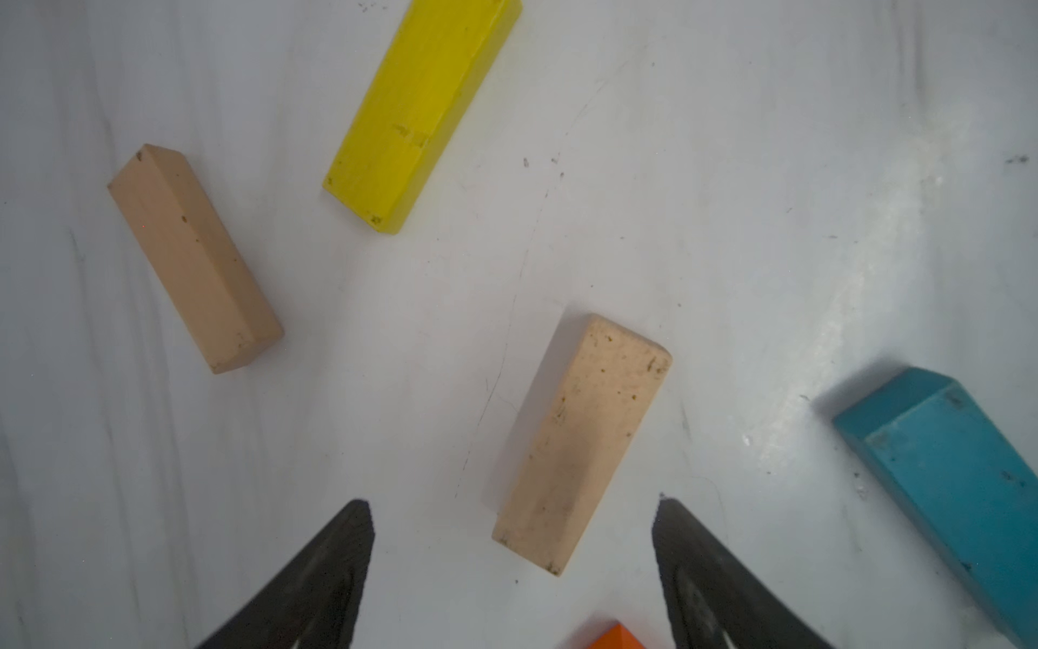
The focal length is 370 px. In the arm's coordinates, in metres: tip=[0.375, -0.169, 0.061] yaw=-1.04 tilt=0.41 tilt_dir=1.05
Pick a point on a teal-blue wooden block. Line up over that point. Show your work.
Teal-blue wooden block: at (917, 429)
Where the gripper would land: (535, 453)
Gap right in the picture ≈ 0.112 m
Gap up in the picture ≈ 0.018 m
Picture right, in the arm's axes = (cos(yaw), sin(yaw)) = (cos(-1.04), sin(-1.04)) = (0.506, -0.862)
Picture up, in the arm's axes = (-sin(yaw), cos(yaw)) = (0.862, 0.506)
Move = gap right * picture right + gap up * picture up = 0.112 * (0.506, -0.862) + 0.018 * (0.862, 0.506) = (0.072, -0.087) m
Goal = tip + move = (0.375, -0.169) + (0.072, -0.087) = (0.447, -0.256) m
Distance to move = sqrt(0.072^2 + (-0.087)^2) = 0.113 m
Lined up before the move (within 0.02 m)? 0.113 >= 0.02, so no
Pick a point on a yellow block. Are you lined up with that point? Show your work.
Yellow block: at (452, 34)
Where the gripper would land: (535, 453)
Gap right in the picture ≈ -0.026 m
Gap up in the picture ≈ 0.133 m
Picture right, in the arm's axes = (cos(yaw), sin(yaw)) = (cos(-1.04), sin(-1.04)) = (0.506, -0.862)
Picture up, in the arm's axes = (-sin(yaw), cos(yaw)) = (0.862, 0.506)
Move = gap right * picture right + gap up * picture up = -0.026 * (0.506, -0.862) + 0.133 * (0.862, 0.506) = (0.101, 0.090) m
Goal = tip + move = (0.375, -0.169) + (0.101, 0.090) = (0.476, -0.079) m
Distance to move = sqrt(0.101^2 + 0.090^2) = 0.135 m
Lined up (within 0.02 m)? 0.135 >= 0.02, so no
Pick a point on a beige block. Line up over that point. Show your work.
Beige block: at (611, 384)
Where the gripper would land: (535, 453)
Gap right in the picture ≈ 0.026 m
Gap up in the picture ≈ 0.025 m
Picture right, in the arm's axes = (cos(yaw), sin(yaw)) = (cos(-1.04), sin(-1.04)) = (0.506, -0.862)
Picture up, in the arm's axes = (-sin(yaw), cos(yaw)) = (0.862, 0.506)
Move = gap right * picture right + gap up * picture up = 0.026 * (0.506, -0.862) + 0.025 * (0.862, 0.506) = (0.035, -0.010) m
Goal = tip + move = (0.375, -0.169) + (0.035, -0.010) = (0.410, -0.179) m
Distance to move = sqrt(0.035^2 + (-0.010)^2) = 0.036 m
Lined up before the move (within 0.02 m)? 0.036 >= 0.02, so no
